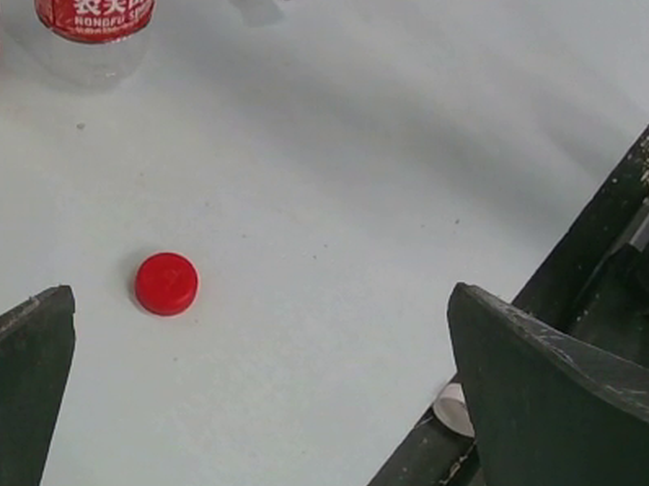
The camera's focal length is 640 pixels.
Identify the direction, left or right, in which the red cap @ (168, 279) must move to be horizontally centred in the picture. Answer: Right.
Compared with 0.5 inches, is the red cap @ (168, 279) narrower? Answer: No.
